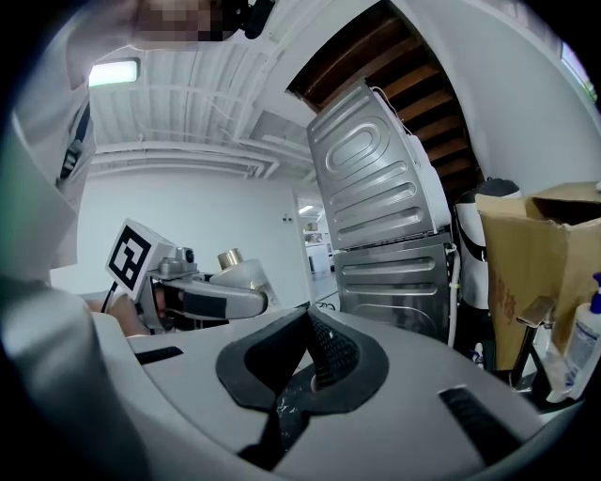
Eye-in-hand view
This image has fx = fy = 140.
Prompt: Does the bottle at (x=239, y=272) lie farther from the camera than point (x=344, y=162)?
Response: No.

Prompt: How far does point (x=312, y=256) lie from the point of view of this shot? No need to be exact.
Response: The depth is 4.5 m.

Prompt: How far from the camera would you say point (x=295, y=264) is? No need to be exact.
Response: It's about 2.2 m away.

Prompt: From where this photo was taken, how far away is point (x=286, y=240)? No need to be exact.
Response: I'd say 2.2 m.

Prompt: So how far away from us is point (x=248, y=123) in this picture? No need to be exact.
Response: Estimated at 1.2 m.

